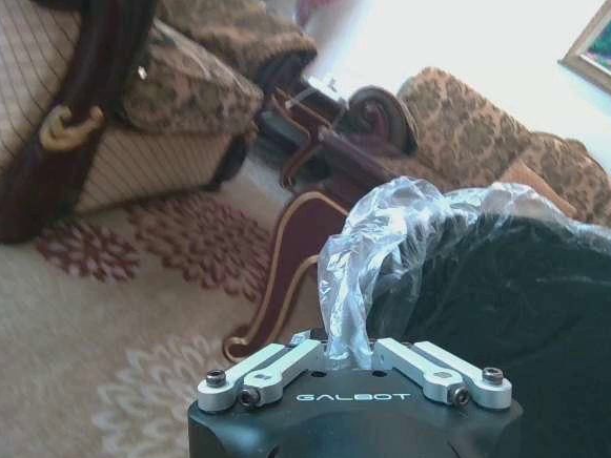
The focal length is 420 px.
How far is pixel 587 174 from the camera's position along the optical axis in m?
2.214

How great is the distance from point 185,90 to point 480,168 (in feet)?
6.038

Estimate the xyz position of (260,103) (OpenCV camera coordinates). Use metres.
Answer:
(-0.138, -0.386, 1.288)

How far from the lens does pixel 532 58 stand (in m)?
2.408

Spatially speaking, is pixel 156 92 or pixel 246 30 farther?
pixel 246 30

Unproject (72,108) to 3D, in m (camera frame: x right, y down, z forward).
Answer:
(-0.406, -0.209, 0.734)

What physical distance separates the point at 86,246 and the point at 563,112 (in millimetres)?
2613

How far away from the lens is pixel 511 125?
7.451 ft

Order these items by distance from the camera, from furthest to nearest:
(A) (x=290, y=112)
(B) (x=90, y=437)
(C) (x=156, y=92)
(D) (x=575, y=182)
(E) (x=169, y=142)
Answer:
1. (D) (x=575, y=182)
2. (A) (x=290, y=112)
3. (E) (x=169, y=142)
4. (C) (x=156, y=92)
5. (B) (x=90, y=437)

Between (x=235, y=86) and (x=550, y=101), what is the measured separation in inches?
84.33

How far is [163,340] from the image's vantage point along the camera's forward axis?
2.686 ft

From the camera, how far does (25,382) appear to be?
0.605m

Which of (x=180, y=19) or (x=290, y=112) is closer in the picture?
(x=180, y=19)

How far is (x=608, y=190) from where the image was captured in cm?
221.5

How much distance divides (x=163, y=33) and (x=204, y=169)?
1.648ft

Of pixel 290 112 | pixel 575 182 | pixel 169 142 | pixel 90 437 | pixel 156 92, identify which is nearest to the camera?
pixel 90 437

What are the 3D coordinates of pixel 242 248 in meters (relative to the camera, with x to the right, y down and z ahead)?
(-0.200, 0.063, 1.331)

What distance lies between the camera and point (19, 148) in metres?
0.715

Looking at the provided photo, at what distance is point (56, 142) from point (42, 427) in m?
0.466

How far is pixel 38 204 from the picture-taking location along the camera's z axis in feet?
2.605

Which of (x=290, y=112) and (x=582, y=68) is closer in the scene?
(x=290, y=112)

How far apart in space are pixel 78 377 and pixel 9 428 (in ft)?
0.385

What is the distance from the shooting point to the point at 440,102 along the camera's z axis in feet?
7.579
